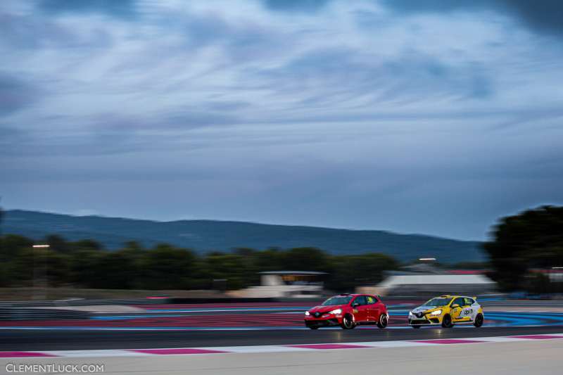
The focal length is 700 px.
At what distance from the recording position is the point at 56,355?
540 inches

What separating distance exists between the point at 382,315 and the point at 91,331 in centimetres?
1010

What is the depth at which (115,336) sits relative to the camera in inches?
787

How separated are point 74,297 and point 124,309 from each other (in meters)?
27.0

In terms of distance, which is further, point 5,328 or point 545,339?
point 5,328

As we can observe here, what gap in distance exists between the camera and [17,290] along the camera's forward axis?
237 feet

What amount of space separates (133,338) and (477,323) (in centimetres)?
1319

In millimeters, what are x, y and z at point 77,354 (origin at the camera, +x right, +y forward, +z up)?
(-4112, 14117, -3354)

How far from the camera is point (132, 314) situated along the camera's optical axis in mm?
40469

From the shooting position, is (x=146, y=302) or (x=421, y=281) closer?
(x=146, y=302)

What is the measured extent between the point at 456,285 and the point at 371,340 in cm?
6414

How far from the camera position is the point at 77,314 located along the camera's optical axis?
1244 inches

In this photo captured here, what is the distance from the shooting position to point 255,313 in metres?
42.1

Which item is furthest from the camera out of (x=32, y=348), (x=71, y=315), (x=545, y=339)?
(x=71, y=315)

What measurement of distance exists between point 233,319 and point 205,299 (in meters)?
22.9

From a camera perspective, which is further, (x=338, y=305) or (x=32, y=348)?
(x=338, y=305)

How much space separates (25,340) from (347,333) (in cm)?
941

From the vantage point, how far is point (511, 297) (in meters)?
71.8

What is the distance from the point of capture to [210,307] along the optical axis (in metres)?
51.8

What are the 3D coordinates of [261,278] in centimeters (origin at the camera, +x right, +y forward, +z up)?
(-222, 7762, -1012)

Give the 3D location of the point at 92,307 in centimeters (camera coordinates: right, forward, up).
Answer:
(-1293, 4803, -823)

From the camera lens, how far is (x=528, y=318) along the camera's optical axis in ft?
115

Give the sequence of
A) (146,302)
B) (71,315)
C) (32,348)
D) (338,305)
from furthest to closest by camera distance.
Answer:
(146,302), (71,315), (338,305), (32,348)
